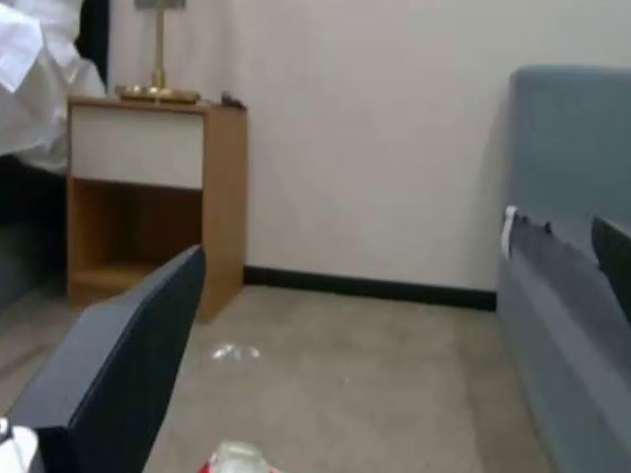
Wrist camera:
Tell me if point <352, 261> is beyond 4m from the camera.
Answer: No.
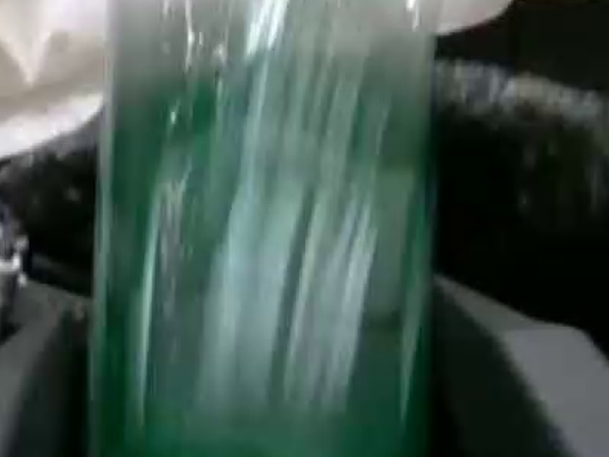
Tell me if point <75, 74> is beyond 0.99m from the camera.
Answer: No.
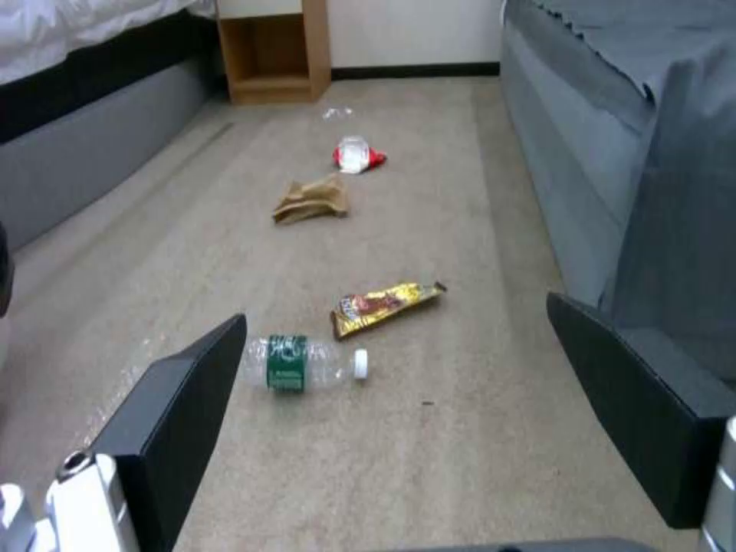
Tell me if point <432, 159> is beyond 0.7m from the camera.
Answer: Yes.
